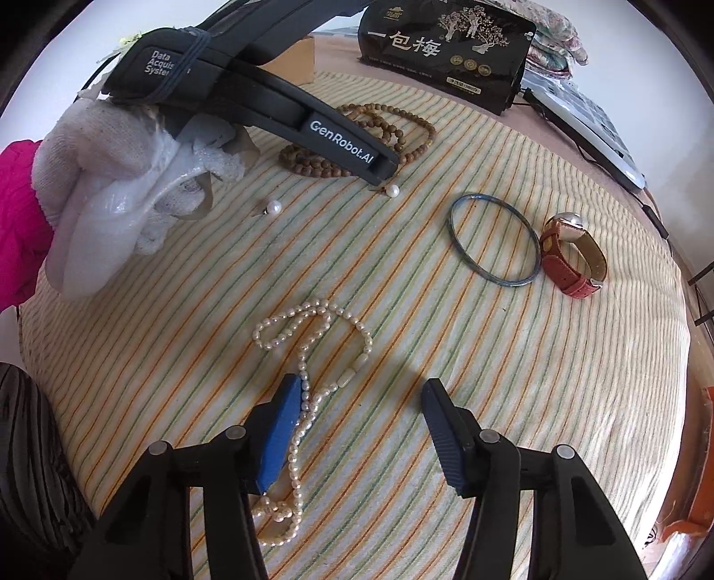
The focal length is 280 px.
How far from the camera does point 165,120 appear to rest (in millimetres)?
58

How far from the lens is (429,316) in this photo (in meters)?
0.134

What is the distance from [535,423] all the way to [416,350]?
79mm

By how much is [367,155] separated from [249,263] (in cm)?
8.3

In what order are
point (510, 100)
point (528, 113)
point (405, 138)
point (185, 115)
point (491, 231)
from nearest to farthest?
point (185, 115) → point (491, 231) → point (405, 138) → point (510, 100) → point (528, 113)

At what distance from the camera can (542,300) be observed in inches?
5.59

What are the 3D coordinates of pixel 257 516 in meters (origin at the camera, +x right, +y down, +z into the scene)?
(-0.046, 0.093, 0.091)

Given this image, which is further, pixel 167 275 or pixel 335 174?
pixel 335 174

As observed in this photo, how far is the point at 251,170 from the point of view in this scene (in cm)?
16.7

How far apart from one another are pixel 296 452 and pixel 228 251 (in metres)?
0.112

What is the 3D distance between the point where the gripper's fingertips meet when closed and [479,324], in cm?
6.9

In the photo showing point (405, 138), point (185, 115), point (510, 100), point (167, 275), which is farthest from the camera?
point (510, 100)

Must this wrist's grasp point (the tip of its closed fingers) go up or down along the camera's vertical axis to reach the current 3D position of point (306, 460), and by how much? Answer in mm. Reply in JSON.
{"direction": "down", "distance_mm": 28}

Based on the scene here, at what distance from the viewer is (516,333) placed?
0.133m

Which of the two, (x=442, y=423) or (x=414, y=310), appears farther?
(x=414, y=310)

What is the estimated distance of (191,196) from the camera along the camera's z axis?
96 mm

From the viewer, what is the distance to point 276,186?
0.531 ft

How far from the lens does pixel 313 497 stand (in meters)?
0.098

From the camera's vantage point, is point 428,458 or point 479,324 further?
point 479,324

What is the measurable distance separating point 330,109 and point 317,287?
0.278ft

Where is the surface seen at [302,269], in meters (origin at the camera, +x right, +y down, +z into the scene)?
(-0.030, -0.021, 0.140)

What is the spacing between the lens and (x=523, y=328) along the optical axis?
0.135 metres

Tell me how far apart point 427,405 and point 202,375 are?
0.105 meters

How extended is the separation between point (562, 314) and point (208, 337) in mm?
206

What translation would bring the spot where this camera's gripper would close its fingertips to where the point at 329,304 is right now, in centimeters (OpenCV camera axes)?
(-1.5, -3.9, 0.4)

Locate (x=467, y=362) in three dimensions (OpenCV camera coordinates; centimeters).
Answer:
(5.3, 2.6, 12.6)

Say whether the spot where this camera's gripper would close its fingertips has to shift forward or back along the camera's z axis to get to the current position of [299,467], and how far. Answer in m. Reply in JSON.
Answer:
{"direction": "back", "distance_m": 0.026}
